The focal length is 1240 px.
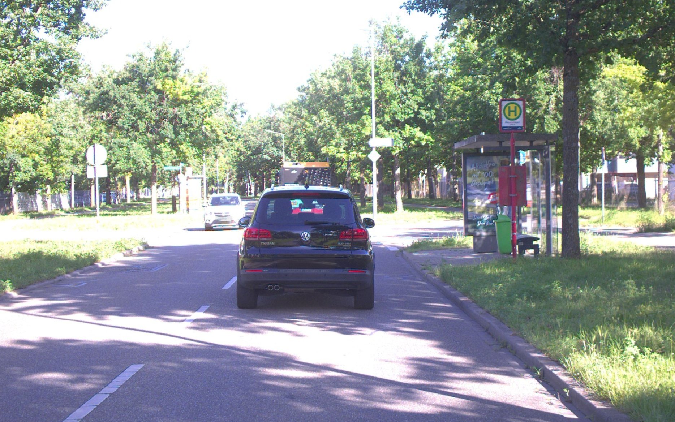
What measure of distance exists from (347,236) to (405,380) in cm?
531

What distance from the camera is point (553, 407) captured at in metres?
8.97

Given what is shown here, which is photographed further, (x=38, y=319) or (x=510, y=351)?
(x=38, y=319)

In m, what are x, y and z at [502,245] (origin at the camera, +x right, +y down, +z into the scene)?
(3.75, 0.77, 28.04)

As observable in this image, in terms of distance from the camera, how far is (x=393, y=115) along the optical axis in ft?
197

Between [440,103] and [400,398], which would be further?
[440,103]

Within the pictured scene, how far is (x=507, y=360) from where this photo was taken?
38.1 feet

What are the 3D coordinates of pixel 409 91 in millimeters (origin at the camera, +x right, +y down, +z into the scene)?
(3434, -5620, 58907)

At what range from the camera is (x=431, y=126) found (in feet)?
203

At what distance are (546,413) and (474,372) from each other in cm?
209

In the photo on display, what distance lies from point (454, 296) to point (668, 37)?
726cm

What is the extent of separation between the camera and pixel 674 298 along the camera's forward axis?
49.9 ft

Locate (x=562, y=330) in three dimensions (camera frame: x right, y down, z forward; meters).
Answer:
(2.27, 1.19, 12.50)

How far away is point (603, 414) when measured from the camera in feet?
27.3

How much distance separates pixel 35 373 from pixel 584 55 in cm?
1439

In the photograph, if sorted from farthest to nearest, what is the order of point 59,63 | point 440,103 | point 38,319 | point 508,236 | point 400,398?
point 440,103
point 59,63
point 508,236
point 38,319
point 400,398

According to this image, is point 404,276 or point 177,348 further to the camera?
point 404,276

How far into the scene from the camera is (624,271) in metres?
20.6

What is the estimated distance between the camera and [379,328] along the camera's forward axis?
14169mm

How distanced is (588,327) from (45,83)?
2040 centimetres

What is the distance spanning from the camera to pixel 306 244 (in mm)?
15426

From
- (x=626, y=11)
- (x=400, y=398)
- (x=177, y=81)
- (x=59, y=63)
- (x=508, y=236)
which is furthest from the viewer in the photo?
(x=177, y=81)

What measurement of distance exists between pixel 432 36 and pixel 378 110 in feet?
14.7
